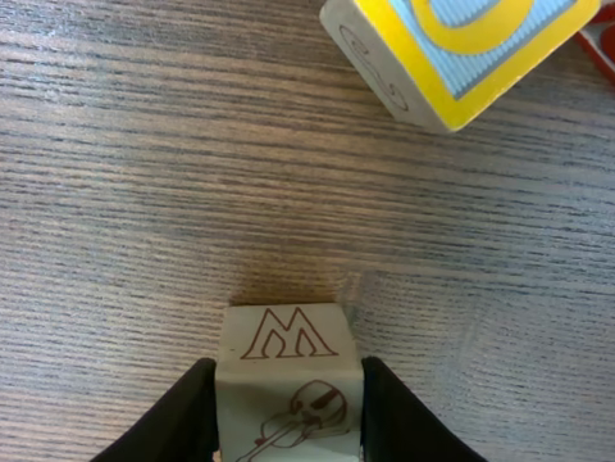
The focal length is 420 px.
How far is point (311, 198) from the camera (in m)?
0.104
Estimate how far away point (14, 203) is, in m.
0.101
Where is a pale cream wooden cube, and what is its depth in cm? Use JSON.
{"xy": [288, 377], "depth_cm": 8.2}
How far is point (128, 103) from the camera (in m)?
0.095
